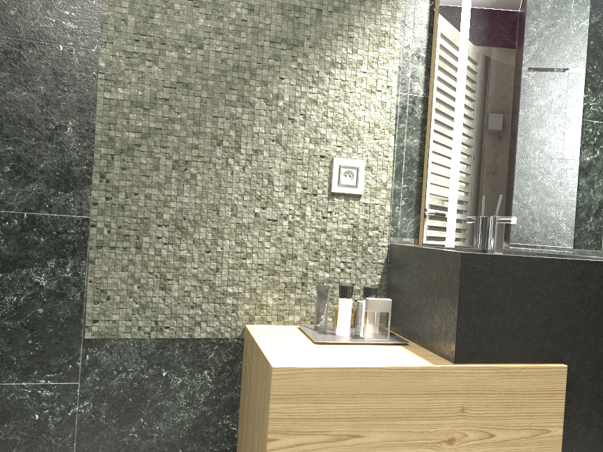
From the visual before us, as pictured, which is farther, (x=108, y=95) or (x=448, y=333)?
(x=108, y=95)

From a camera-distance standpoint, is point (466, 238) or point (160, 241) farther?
point (466, 238)

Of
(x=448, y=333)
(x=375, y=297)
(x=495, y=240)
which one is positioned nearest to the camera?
(x=448, y=333)

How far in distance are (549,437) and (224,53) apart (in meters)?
1.65

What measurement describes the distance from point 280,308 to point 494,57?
4.20 ft

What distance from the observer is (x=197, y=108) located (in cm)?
216

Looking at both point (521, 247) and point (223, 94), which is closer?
point (223, 94)

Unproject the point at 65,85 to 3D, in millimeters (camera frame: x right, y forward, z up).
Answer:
(-758, 2087, 454)

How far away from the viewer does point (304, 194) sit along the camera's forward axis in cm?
224

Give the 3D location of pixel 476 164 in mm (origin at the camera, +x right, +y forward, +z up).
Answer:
(686, 2327, 242)

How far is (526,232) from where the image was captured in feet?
7.79

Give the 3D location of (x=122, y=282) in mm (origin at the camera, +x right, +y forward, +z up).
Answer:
(-595, 2125, -191)

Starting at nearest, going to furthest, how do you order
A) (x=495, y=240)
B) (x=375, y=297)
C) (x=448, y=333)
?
(x=448, y=333) < (x=375, y=297) < (x=495, y=240)

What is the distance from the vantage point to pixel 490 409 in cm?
170

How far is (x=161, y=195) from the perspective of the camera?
214cm

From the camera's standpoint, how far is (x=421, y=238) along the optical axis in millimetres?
2302

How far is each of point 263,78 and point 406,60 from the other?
1.82 ft

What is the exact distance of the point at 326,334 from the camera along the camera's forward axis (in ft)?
6.82

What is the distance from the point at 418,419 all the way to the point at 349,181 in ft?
3.09

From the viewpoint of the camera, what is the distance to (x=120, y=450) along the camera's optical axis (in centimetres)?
213

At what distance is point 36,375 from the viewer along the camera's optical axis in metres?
2.08

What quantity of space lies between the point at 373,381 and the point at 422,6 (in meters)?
1.47

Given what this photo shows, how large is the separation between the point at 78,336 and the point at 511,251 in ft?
5.29
